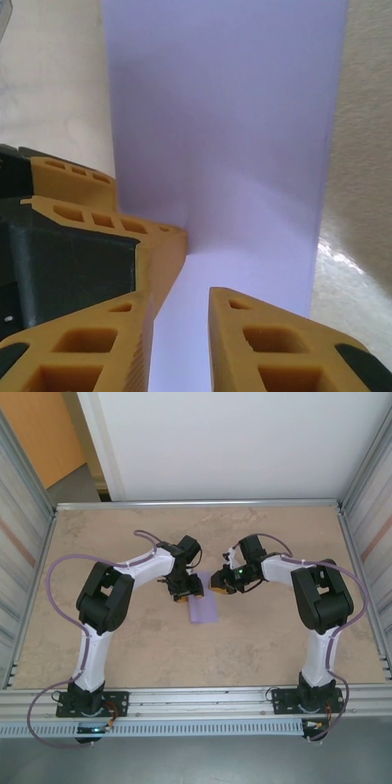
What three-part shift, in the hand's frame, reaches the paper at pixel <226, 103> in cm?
Right: 1.4 centimeters, then up: 4.3 centimeters, then forward: 4.8 centimeters

